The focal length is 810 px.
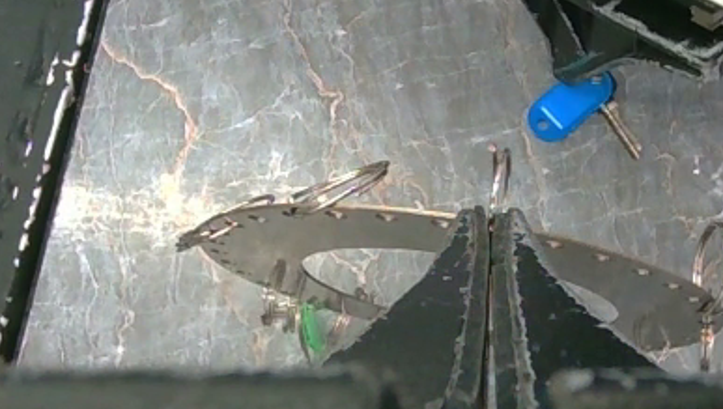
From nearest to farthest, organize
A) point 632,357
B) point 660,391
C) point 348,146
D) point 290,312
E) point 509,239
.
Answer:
point 660,391 → point 632,357 → point 509,239 → point 290,312 → point 348,146

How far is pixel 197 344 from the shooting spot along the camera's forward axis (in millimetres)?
351

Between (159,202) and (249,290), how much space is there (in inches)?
2.19

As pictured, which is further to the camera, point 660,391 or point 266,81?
point 266,81

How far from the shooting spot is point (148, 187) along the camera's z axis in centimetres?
37.1

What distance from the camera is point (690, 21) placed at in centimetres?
25.9

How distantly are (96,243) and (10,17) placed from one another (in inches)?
4.61

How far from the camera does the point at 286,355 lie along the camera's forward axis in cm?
35.0

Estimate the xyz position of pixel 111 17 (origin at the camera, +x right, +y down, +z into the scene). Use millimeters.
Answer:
(-115, -88, 396)

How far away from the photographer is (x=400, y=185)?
0.370 metres

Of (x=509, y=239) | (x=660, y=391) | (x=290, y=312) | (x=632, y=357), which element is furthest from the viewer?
(x=290, y=312)

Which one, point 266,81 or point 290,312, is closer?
point 290,312

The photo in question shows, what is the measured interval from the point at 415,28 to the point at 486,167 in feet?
0.259

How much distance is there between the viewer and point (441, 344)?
0.087 m

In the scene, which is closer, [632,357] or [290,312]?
[632,357]

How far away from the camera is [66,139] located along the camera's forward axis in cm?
38.1

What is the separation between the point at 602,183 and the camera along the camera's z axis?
1.212 feet

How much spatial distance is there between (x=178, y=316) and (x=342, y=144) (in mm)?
101

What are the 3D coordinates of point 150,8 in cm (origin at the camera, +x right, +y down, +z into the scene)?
(-9.8, -9.4, 39.8)

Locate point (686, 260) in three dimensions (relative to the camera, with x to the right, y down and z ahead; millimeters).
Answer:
(150, 27, 358)

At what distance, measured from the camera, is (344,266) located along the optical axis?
359 mm

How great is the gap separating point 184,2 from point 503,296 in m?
0.332

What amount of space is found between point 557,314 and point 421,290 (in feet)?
0.060
